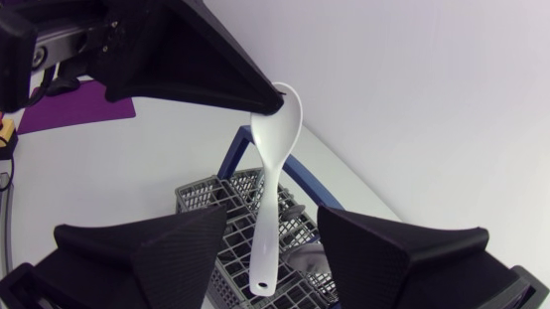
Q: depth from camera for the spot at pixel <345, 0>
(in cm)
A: about 61.5 centimeters
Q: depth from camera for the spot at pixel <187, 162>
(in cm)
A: about 45.2 centimeters
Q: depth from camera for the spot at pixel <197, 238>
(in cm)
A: about 8.0 centimeters
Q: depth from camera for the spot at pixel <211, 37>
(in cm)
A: about 8.0 centimeters
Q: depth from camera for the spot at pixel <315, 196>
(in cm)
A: about 18.7 centimeters
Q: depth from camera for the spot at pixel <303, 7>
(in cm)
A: about 74.4 centimeters
